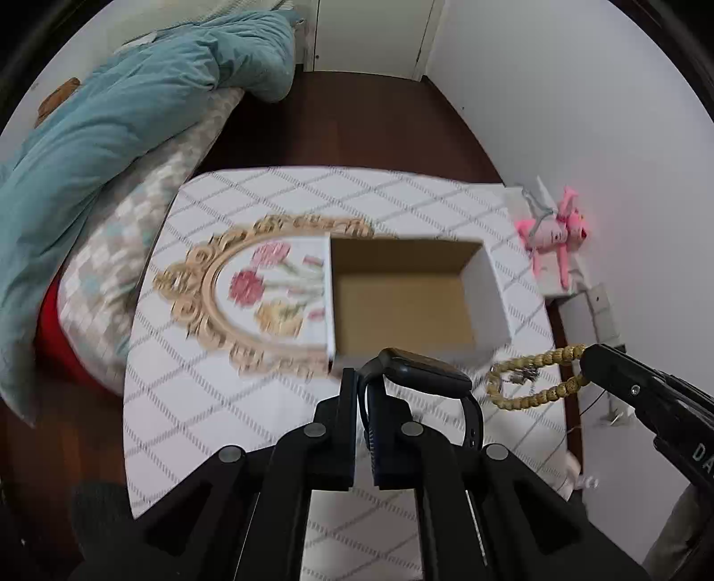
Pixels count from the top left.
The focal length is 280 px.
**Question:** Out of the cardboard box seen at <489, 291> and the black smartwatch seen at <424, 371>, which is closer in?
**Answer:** the black smartwatch

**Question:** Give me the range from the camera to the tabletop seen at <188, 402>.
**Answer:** 23.1 centimeters

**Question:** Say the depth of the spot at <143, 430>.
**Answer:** 20.6 centimeters

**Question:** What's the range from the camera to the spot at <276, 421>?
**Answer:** 24.1 centimeters

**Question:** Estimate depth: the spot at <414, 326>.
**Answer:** 29.9 centimeters

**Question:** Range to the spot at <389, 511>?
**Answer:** 21.6 centimeters

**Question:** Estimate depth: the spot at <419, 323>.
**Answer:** 30.1 centimeters

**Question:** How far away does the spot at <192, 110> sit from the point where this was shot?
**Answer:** 35.8 centimeters

